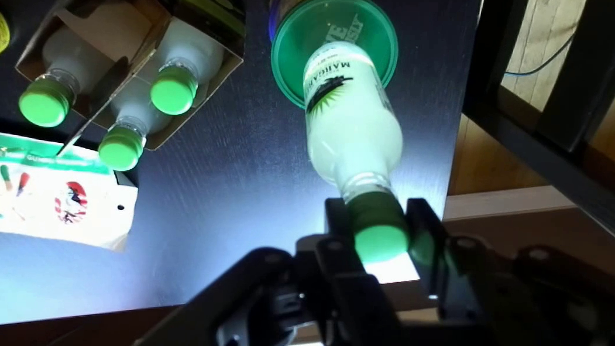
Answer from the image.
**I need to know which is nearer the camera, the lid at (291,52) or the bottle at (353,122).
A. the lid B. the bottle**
B. the bottle

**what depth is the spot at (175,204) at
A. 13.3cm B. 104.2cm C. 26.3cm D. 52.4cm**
D. 52.4cm

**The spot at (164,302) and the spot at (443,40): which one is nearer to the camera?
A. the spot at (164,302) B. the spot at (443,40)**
B. the spot at (443,40)

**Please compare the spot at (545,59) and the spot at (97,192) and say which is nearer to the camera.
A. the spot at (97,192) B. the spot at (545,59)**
A. the spot at (97,192)

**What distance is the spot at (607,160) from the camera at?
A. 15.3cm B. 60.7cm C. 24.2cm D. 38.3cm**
D. 38.3cm

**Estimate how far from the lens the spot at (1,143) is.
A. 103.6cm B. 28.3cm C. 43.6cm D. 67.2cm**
C. 43.6cm

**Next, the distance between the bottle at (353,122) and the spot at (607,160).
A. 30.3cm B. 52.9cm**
A. 30.3cm

